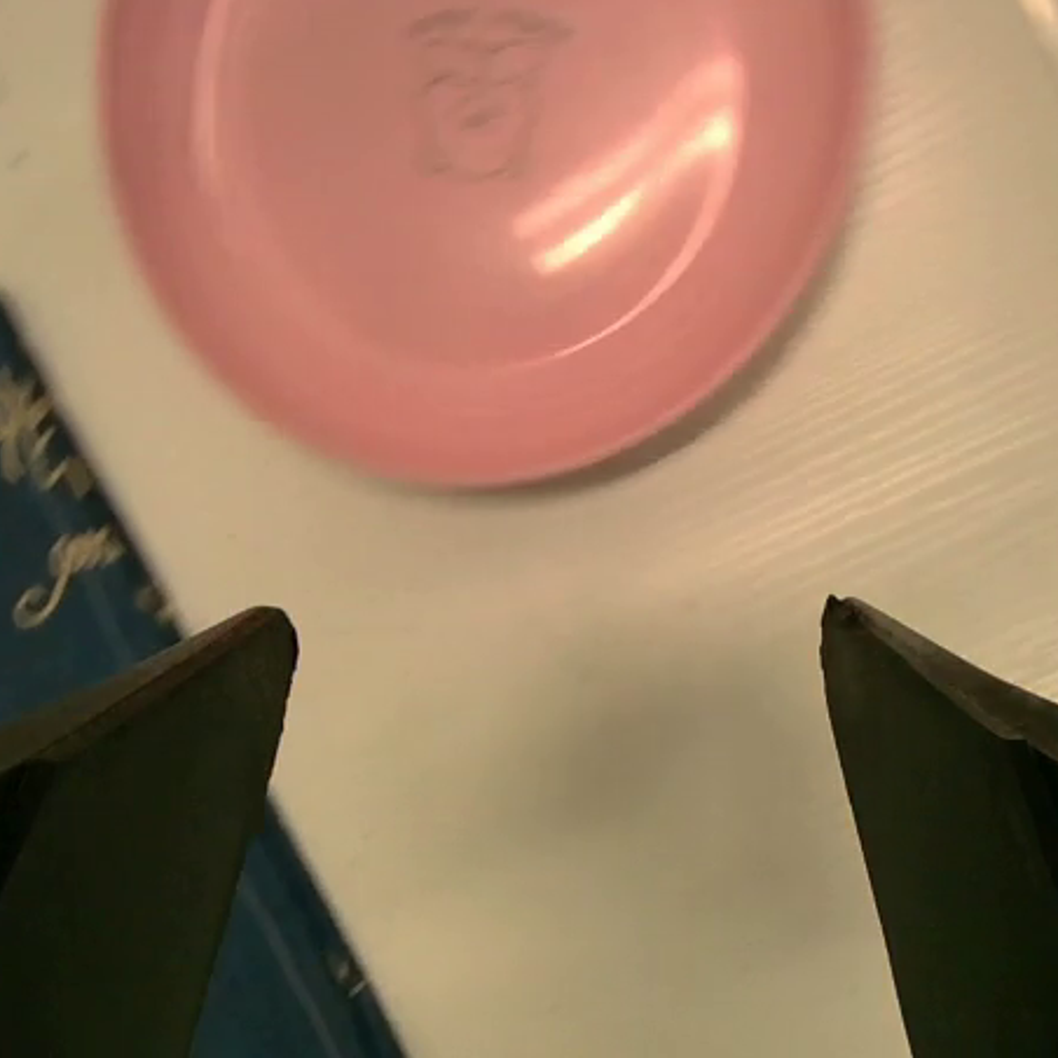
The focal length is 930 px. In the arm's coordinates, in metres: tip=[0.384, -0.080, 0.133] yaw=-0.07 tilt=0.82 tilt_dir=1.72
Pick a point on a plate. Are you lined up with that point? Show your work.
Plate: pixel (476, 197)
Spot straight below the gripper: (659, 541)
Offset right in the image ≈ -0.049 m
Offset up in the image ≈ 0.093 m
Image right, in the arm's axes = (cos(yaw), sin(yaw)) = (cos(-0.07), sin(-0.07)) = (0.998, -0.070)
Image up, in the arm's axes = (-sin(yaw), cos(yaw)) = (0.070, 0.998)
Move = offset right × image right + offset up × image up = -0.049 × (0.998, -0.070) + 0.093 × (0.070, 0.998) = (-0.042, 0.096) m
New position = tip + move = (0.384, -0.080) + (-0.042, 0.096) = (0.342, 0.016) m
Distance to move = √((-0.042)² + 0.096²) = 0.105 m
Lined up (within 0.02 m)? 0.105 ≥ 0.02, so no
